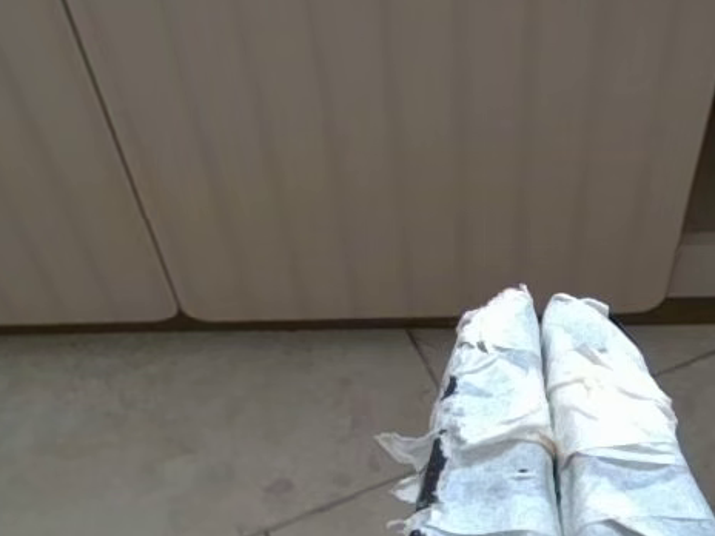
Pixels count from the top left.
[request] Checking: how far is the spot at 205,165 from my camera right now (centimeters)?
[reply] 77.2 cm
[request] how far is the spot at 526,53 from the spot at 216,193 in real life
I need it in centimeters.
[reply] 26.1 cm
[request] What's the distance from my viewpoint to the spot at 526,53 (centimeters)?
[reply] 67.9 cm
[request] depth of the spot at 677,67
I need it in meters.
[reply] 0.680 m
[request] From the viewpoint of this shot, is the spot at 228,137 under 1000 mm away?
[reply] yep
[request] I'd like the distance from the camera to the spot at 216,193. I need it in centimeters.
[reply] 79.4 cm
